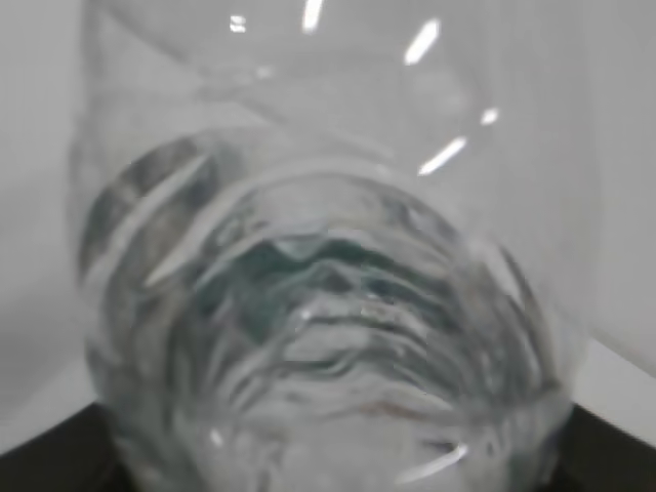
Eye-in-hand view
Input: The point at <82, 401> is how far from the camera, in cm? A rough figure will do.
Output: 33 centimetres
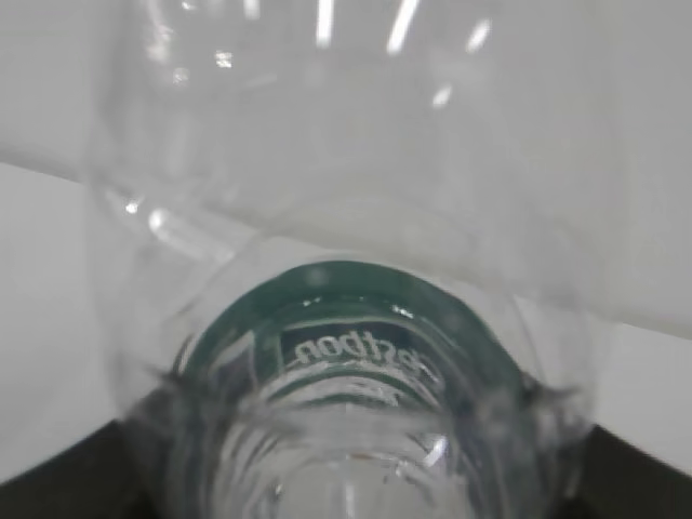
Input: The point at <84, 304> is how far from the camera, in cm? A rough figure will do.
Output: 40 centimetres
